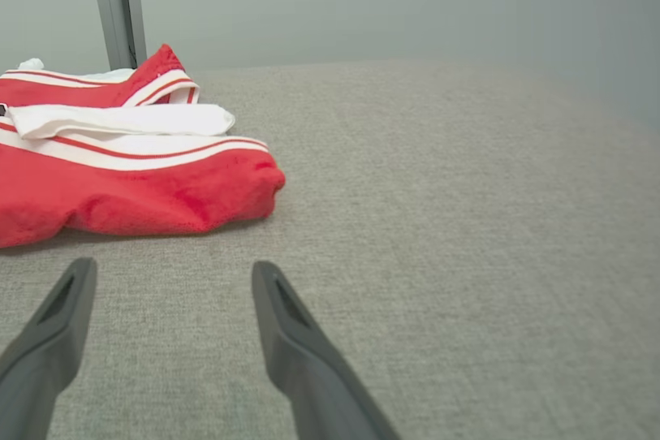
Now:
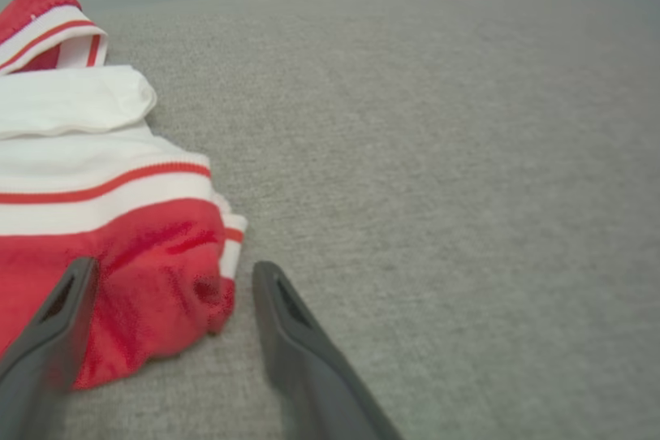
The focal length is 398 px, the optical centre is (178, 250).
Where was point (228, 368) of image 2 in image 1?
[268, 236]
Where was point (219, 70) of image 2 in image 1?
[269, 110]
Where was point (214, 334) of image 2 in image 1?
[261, 223]
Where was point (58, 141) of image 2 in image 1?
[182, 137]
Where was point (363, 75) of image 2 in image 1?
[359, 117]
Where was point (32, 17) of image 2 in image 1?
[158, 75]
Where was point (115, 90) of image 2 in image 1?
[210, 115]
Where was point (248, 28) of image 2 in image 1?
[289, 88]
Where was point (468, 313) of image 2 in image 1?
[393, 224]
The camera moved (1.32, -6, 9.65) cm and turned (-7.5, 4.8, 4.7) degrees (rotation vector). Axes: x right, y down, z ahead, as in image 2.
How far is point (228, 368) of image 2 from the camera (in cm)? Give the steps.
Same point in image 1: (268, 236)
Lens distortion: small
Corrected for the turn = (268, 236) rotated by (7.5, -4.8, -4.7) degrees = (231, 178)
Disparity in y = 178 - 368 = -190 px
Pixels from centre = 178 - 250 = -72 px
Depth = (focal length * move down - pixels from centre * move ahead) / disparity = (398 * (-6) - (-72) * 9.65) / (-190) = (-2388 - (-694.8)) / (-190) = -1693.2 / (-190) = 8.9 cm
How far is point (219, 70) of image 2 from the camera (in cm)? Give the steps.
Same point in image 1: (269, 110)
Lens distortion: small
Corrected for the turn = (269, 110) rotated by (7.5, -4.8, -4.7) degrees = (224, 45)
Disparity in y = 45 - 70 = -25 px
Pixels from centre = 45 - 250 = -205 px
Depth = (focal length * move down - pixels from centre * move ahead) / disparity = (398 * (-6) - (-205) * 9.65) / (-25) = (-2388 - (-1978.25)) / (-25) = -409.75 / (-25) = 16.4 cm
